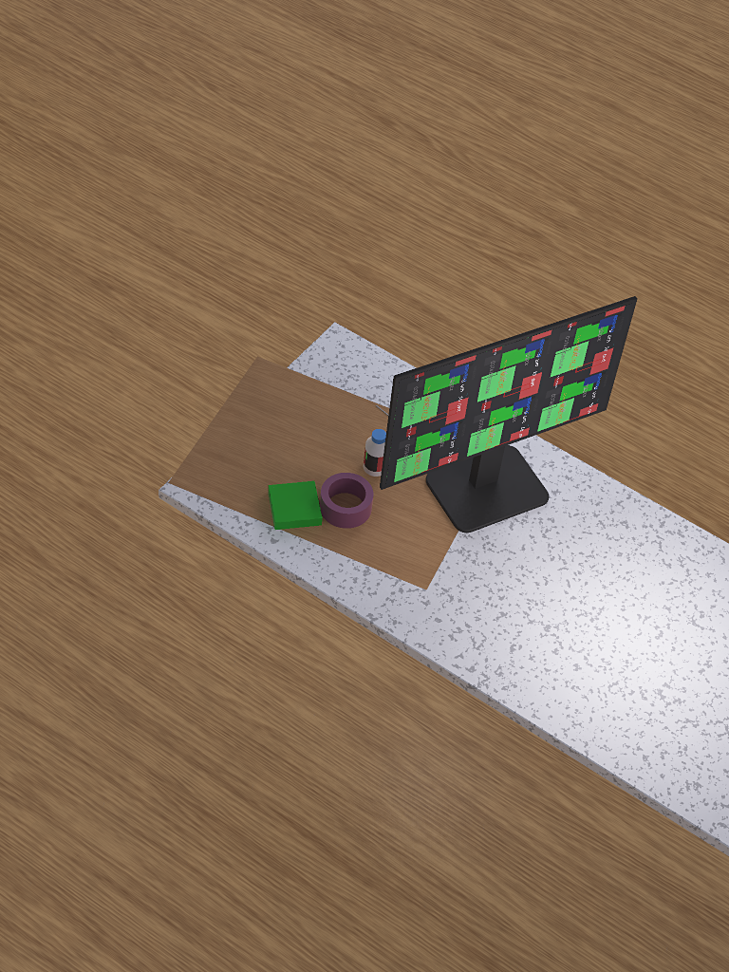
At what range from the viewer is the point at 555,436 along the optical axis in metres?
4.798

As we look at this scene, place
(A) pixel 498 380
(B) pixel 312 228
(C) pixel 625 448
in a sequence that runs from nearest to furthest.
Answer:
(A) pixel 498 380
(C) pixel 625 448
(B) pixel 312 228

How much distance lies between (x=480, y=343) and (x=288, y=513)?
1.800m

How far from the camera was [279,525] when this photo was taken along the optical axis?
334.1 centimetres

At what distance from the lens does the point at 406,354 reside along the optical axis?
16.264 ft

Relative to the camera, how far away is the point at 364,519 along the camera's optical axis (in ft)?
11.063

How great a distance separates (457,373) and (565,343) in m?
0.240

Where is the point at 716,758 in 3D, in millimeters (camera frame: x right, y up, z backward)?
(652, -506, -3094)

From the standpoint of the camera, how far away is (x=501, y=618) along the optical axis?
3257mm

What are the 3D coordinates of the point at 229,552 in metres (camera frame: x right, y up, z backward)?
(-0.361, -0.179, -4.454)

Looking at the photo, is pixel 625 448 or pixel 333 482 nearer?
pixel 333 482

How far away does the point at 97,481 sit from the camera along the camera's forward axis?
4573 mm

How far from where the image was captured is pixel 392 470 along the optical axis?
322.8 centimetres

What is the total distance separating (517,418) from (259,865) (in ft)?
4.272

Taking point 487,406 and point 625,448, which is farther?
point 625,448

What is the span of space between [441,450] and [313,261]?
2042mm

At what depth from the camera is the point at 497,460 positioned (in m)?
3.404
